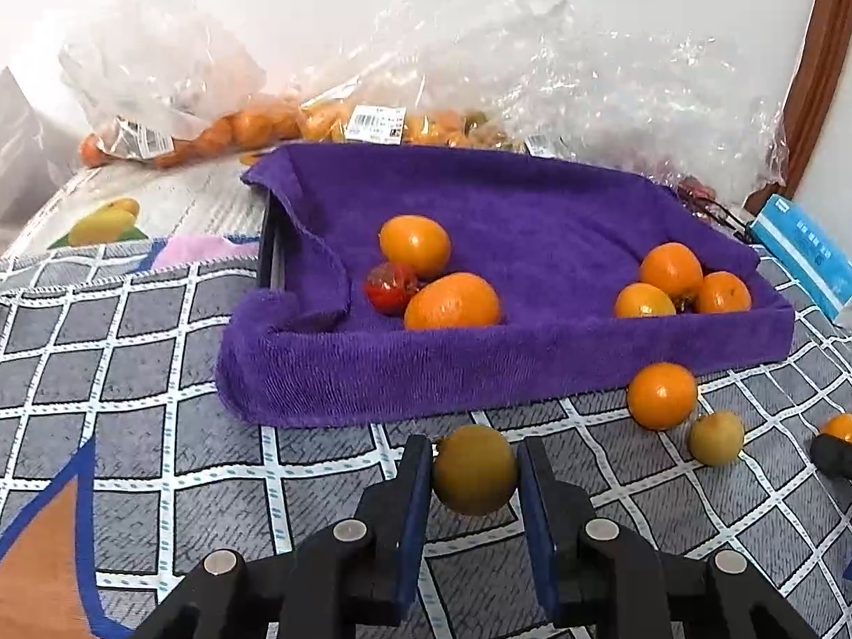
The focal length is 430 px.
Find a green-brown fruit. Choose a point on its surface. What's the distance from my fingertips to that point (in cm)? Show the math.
Where the fingertips would meet: pixel (472, 451), depth ≈ 13.1 cm
Green-brown fruit: pixel (474, 467), depth ≈ 10.9 cm
Ahead = object depth − fingertip depth = 10.9 − 13.1 = -2.2 cm
Right of the fingertips ≈ 0.0 cm
Down from the fingertips ≈ -0.1 cm
Total distance = √(ahead² + right² + down²) = √((-2.2)² + 0.0² + (-0.1)²) = 2.2 cm
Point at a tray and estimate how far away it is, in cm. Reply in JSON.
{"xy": [501, 353], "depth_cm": 16.1}
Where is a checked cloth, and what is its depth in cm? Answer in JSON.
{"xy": [131, 344], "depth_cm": 15.5}
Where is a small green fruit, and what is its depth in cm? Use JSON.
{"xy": [718, 437], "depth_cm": 16.7}
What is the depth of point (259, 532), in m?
0.12
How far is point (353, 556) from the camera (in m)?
0.07
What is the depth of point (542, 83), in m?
0.37
